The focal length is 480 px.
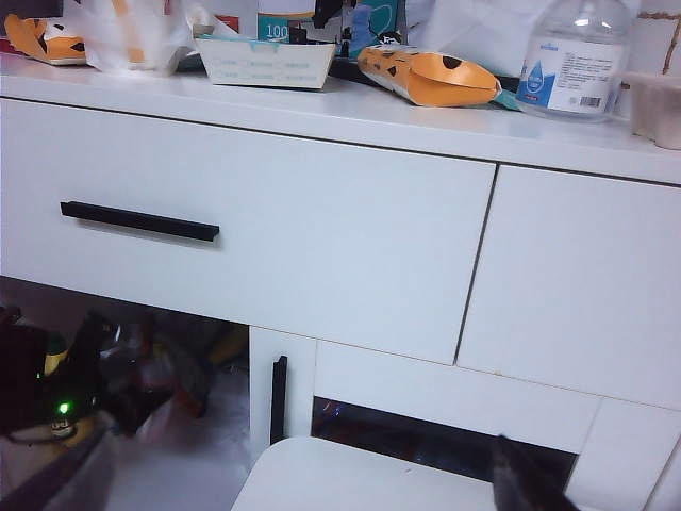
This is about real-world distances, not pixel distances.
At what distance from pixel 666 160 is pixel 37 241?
551 mm

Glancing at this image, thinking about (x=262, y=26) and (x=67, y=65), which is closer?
(x=67, y=65)

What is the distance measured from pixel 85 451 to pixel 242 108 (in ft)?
1.10

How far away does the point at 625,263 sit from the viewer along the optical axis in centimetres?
36.5

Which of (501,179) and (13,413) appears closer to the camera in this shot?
(501,179)

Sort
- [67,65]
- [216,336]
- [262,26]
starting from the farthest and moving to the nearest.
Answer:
[216,336] > [262,26] > [67,65]

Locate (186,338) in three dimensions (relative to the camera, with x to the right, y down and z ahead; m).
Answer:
(-0.303, 0.159, 0.919)

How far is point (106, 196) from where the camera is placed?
0.44 m

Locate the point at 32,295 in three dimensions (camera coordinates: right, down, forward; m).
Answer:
(-0.431, 0.057, 0.666)

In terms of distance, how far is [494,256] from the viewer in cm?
38.6

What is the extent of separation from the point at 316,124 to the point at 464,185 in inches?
4.84

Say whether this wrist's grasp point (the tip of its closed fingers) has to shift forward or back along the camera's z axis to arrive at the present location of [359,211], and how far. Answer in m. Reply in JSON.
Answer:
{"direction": "forward", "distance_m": 0.300}

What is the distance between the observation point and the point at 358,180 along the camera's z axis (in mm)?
385

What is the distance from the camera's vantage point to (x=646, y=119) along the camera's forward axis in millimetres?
370

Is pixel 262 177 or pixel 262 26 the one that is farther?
pixel 262 26

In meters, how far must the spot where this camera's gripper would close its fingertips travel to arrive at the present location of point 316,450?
0.42

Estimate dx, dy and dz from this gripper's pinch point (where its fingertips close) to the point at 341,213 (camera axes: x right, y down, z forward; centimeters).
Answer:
(0.4, -7.1, 30.4)

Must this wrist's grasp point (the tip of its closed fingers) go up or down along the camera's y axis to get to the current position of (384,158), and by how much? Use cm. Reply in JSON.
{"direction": "up", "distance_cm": 11.1}

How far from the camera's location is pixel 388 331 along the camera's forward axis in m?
0.44

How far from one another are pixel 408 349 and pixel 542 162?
0.20 meters

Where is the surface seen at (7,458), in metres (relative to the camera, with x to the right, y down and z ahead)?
(-0.474, 0.286, 0.674)

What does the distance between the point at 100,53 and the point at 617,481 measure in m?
0.63

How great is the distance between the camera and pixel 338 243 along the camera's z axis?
41.1cm

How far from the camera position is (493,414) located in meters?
0.45

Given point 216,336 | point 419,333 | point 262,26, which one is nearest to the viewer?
point 419,333

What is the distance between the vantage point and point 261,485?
44.3 centimetres

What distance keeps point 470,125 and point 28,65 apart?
432 millimetres
